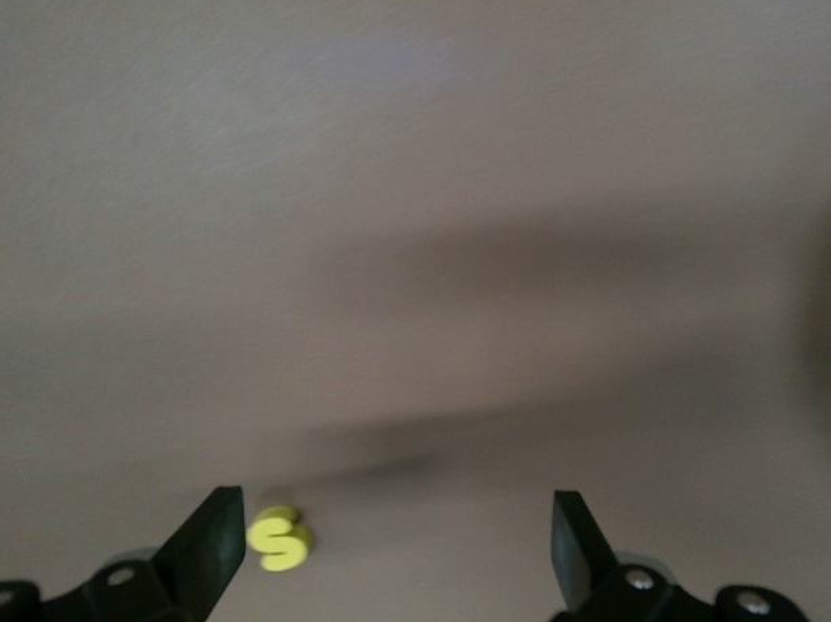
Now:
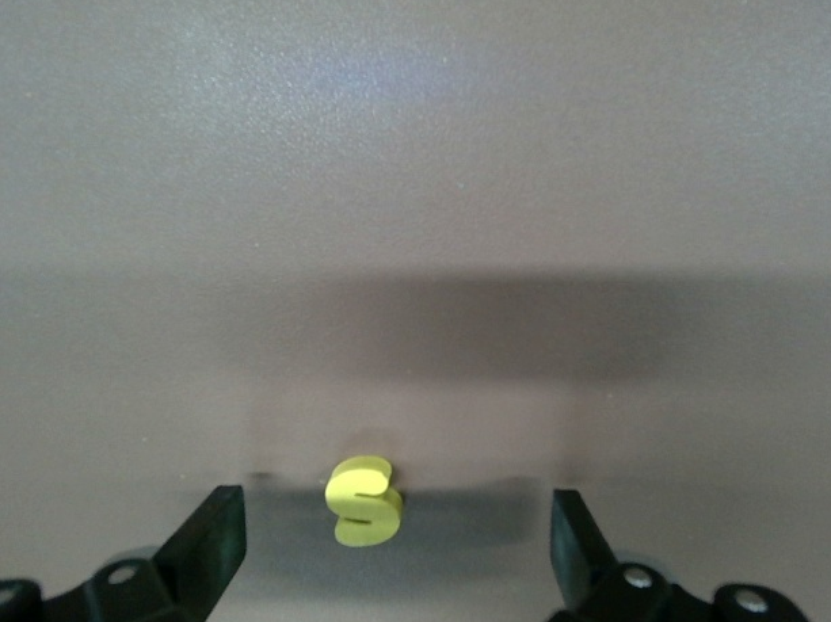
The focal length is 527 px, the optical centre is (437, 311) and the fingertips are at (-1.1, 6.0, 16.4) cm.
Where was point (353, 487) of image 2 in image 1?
[266, 531]
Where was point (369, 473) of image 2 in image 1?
[277, 520]
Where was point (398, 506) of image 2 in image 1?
[305, 537]
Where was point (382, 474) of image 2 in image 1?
[287, 520]
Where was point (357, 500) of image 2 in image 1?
[271, 539]
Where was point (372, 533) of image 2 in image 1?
[286, 560]
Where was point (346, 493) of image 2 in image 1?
[262, 536]
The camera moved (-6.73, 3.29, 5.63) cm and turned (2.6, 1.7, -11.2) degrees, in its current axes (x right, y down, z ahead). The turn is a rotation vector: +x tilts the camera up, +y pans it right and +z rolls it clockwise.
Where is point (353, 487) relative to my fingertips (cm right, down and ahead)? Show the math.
In image 1: (266, 531)
Lens distortion: small
Corrected for the turn = (266, 531) rotated by (-2.6, -1.7, 11.2) degrees = (202, 522)
Parallax in x = 202 − 353 = -151 px
Pixels from centre = 202 − 437 = -235 px
Depth = (focal length × move right − pixels from centre × move ahead) / parallax = (527 × (-6.73) − (-235) × 5.63) / (-151) = (-3546.71 − (-1323.05)) / (-151) = -2223.66 / (-151) = 14.7 cm
Right of the camera = (x − centre x) × depth / focal length = (353 − 437) × 14.7 / 527 = -2.3 cm
Down from the camera = (y − centre y) × depth / focal length = (487 − 311) × 14.7 / 527 = 4.9 cm
Offset = (right, down, depth) − fingertips = (-2.3, 4.9, 14.7) − (-1.1, 6.0, 16.4) = (-1.2, -1.1, -1.7) cm
Between the fingers? maybe
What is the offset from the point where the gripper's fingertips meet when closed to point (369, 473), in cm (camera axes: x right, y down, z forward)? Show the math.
In image 1: (277, 520)
Lens distortion: small
Corrected for the turn = (277, 520) rotated by (-2.6, -1.7, 11.2) degrees = (216, 513)
Parallax in x = 216 − 369 = -153 px
Pixels from centre = 216 − 437 = -221 px
Depth = (focal length × move right − pixels from centre × move ahead) / parallax = (527 × (-6.73) − (-221) × 5.63) / (-153) = (-3546.71 − (-1244.23)) / (-153) = -2302.48 / (-153) = 15.0 cm
Right of the camera = (x − centre x) × depth / focal length = (369 − 437) × 15.0 / 527 = -1.9 cm
Down from the camera = (y − centre y) × depth / focal length = (473 − 311) × 15.0 / 527 = 4.6 cm
Offset = (right, down, depth) − fingertips = (-1.9, 4.6, 15.0) − (-1.1, 6.0, 16.4) = (-0.8, -1.4, -1.4) cm
Between the fingers? maybe
